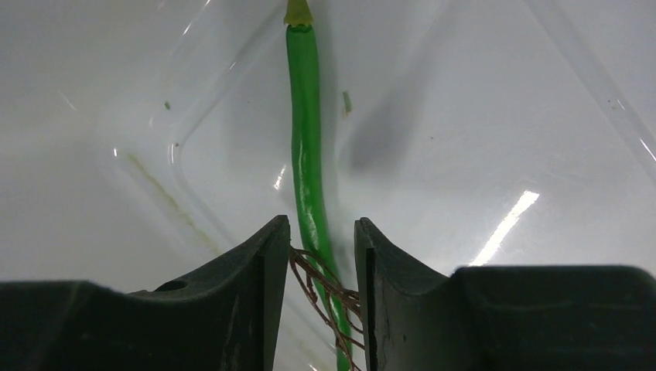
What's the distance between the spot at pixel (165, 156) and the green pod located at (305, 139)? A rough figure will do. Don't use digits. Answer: nine centimetres
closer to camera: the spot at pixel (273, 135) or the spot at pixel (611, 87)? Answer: the spot at pixel (611, 87)
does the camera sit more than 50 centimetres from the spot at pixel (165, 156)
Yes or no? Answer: no
